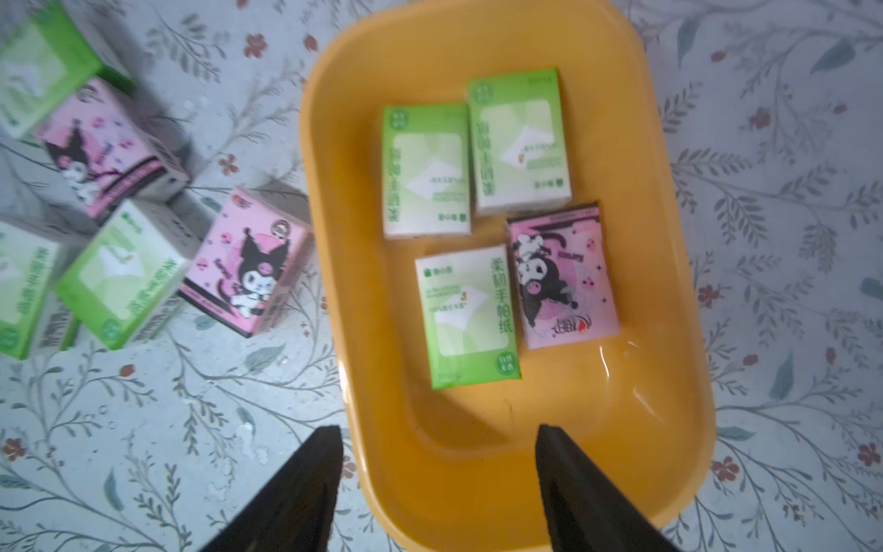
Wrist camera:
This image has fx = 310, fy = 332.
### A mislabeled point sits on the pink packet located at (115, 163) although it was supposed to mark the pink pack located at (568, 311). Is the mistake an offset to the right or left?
left

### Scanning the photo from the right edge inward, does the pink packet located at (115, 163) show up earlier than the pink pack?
no

